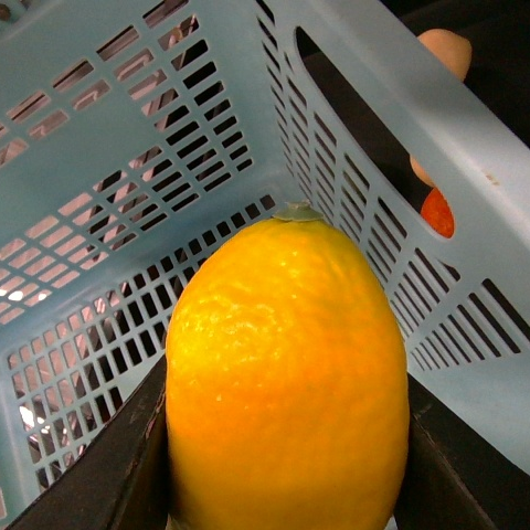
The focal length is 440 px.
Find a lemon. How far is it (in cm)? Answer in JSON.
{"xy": [287, 409], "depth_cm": 6.7}
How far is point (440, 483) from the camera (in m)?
0.07
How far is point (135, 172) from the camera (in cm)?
29.2
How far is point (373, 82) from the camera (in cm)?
14.5
